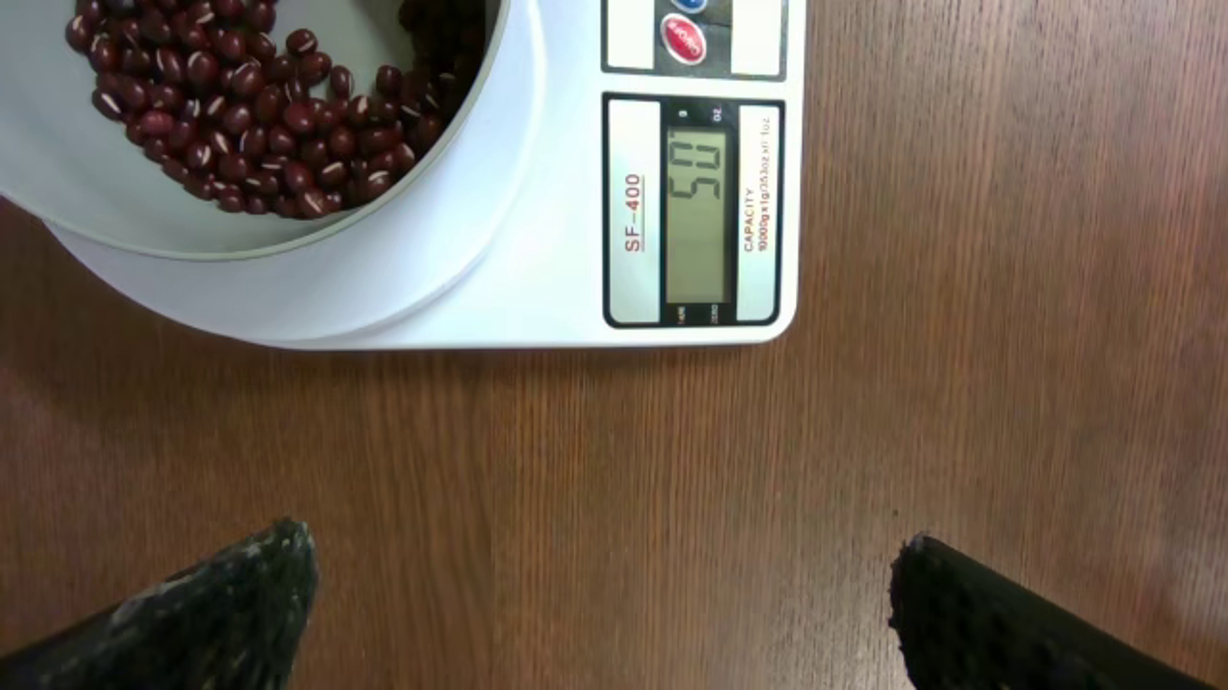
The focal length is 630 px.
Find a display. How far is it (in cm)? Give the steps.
Pixel: (697, 184)
Opposite edges: (697, 129), (697, 303)
Apparent span = 303 - 129 = 174 px
Actual span: about 5.2 cm
Distance from the camera = focal length * actual span / apparent span = 630 * 5.2 / 174 = 18.8 cm
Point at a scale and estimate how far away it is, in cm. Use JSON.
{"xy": [590, 229], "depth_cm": 18.4}
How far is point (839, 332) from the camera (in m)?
0.215
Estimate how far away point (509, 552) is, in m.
0.219
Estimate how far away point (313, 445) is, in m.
0.211
